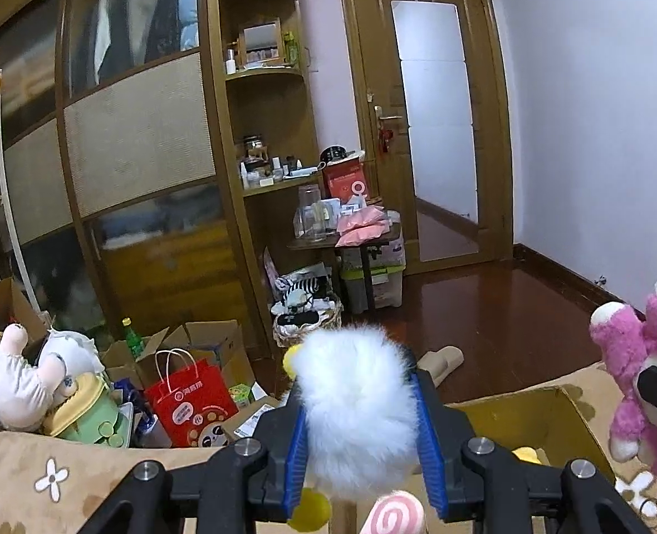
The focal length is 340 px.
Range to the surface at (x=136, y=125)?
1: 48.6 cm 2: 106.0 cm
=> 2
How much is the distance from the surface at (x=288, y=140) to the surface at (x=136, y=125)?
1: 134.4 cm 2: 63.1 cm
=> 2
Let me check the distance from the surface at (x=267, y=292) to the surface at (x=284, y=3).
1: 28.6 cm 2: 124.4 cm 3: 13.7 cm 4: 59.7 cm
=> 2
Tell me the distance from the viewpoint to the surface at (x=284, y=3).
1: 114.7 cm 2: 183.5 cm
=> 1
So how far away from us is the surface at (x=583, y=373) in this picture?
1: 26.0 cm 2: 41.1 cm 3: 16.5 cm
=> 2
How far does the camera sit from the surface at (x=599, y=52)?
1: 36.4 cm 2: 22.9 cm 3: 92.2 cm 4: 57.9 cm
=> 3
Tell me if the surface at (x=288, y=140) is beyond 310 cm from the camera.
1: Yes 2: No
=> 2
How far off is the surface at (x=267, y=292) from whoever took this picture?
1: 134.1 cm 2: 34.8 cm 3: 263.0 cm 4: 68.3 cm
=> 1
